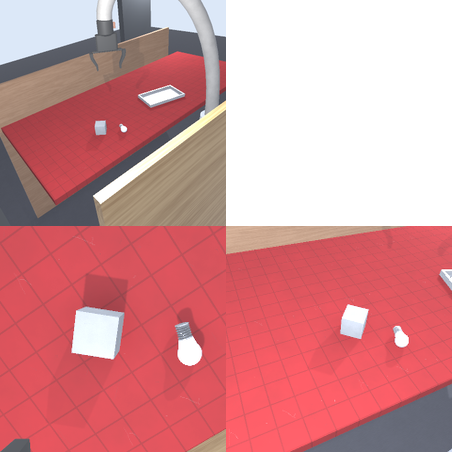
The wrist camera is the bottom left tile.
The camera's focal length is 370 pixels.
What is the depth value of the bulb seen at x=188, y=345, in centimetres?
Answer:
About 40.3 cm
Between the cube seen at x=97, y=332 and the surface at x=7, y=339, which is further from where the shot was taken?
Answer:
The surface at x=7, y=339
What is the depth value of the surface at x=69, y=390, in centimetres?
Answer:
About 45.9 cm
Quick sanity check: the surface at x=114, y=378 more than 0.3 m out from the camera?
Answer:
Yes
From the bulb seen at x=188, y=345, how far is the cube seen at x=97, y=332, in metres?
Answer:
About 0.100 m
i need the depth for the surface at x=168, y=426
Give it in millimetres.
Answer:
About 448 mm
